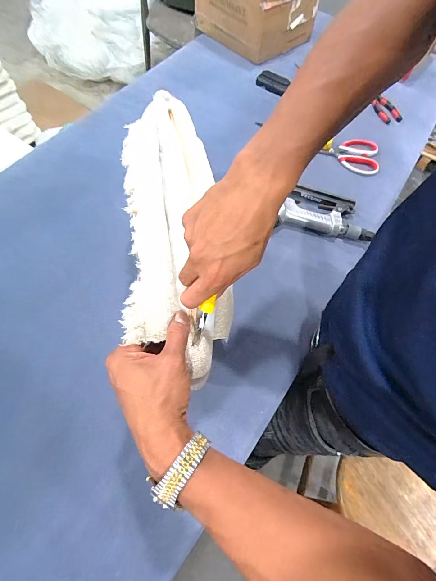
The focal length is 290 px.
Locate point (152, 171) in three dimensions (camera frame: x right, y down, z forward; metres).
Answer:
(-0.089, -0.162, 0.398)

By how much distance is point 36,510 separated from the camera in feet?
1.262

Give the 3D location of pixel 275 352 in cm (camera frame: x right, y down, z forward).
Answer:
(10.2, 11.1, 51.9)

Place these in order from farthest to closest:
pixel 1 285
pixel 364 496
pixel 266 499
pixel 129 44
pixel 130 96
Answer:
1. pixel 129 44
2. pixel 130 96
3. pixel 364 496
4. pixel 1 285
5. pixel 266 499

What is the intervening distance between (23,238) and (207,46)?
2.644 feet

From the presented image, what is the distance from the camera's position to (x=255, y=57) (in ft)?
2.911

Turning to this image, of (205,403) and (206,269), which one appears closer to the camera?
(206,269)

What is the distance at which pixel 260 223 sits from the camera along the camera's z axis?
0.828 ft

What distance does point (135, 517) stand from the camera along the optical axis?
1.307 feet

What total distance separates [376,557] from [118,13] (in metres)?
2.633

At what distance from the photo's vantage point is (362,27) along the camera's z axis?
0.742ft

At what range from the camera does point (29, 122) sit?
1471 millimetres

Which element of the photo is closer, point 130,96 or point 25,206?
point 25,206

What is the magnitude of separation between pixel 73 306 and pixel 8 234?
0.206 m

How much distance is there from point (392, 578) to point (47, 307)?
54.3cm

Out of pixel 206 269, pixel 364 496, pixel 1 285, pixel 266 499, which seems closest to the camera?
pixel 266 499

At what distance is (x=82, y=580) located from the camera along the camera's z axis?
0.365 m

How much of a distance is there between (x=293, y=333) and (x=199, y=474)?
34.9 centimetres

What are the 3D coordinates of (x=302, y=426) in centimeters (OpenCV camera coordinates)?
(14.4, 23.2, 49.7)

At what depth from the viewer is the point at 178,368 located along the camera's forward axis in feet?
0.862

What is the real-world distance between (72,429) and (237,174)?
430mm

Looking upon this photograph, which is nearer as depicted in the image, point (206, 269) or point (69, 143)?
point (206, 269)

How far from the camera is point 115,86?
2020 millimetres
